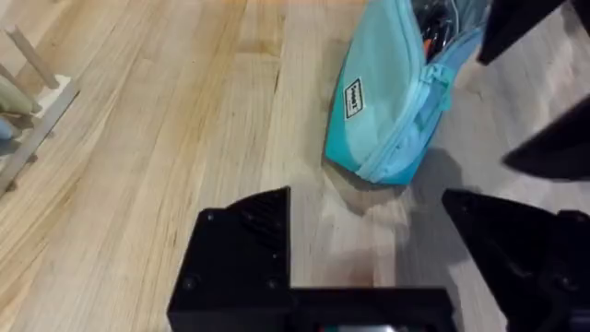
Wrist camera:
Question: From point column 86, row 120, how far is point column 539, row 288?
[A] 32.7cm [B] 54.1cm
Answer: [A]

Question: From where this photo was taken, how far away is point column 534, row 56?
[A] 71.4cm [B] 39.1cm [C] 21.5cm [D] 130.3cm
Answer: [B]

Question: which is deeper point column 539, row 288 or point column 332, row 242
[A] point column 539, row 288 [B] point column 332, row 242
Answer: [B]

